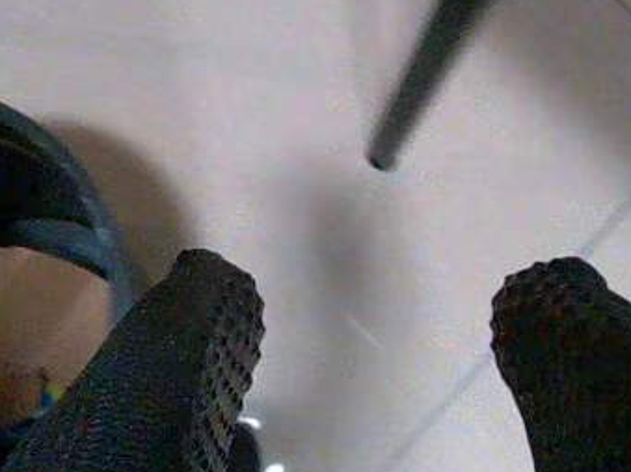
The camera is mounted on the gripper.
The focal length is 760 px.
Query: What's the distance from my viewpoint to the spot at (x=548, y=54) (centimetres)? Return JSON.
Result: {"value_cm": 67}
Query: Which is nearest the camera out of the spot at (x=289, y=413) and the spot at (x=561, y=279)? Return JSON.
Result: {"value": "spot at (x=561, y=279)"}
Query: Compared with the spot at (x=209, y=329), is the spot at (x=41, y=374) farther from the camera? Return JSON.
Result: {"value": true}
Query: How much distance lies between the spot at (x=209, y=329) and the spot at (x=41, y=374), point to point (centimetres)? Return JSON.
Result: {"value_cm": 53}
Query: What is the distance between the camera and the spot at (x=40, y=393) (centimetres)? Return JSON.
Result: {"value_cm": 56}
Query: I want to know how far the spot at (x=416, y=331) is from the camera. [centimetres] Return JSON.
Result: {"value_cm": 64}
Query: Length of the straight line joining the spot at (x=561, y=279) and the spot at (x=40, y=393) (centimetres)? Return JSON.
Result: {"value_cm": 53}
